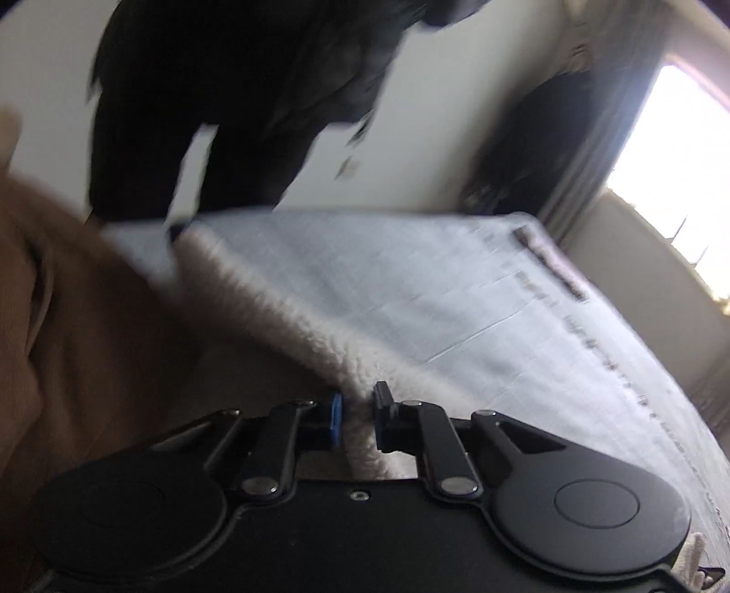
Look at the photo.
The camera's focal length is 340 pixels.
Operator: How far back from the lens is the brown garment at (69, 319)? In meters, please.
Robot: About 0.155 m from the camera.
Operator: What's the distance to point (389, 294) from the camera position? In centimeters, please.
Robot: I'd estimate 34.1 cm.
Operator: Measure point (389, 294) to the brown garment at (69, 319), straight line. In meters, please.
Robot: It comes to 0.285 m.
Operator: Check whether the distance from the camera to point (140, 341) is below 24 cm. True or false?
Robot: True
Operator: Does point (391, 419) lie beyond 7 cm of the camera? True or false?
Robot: True
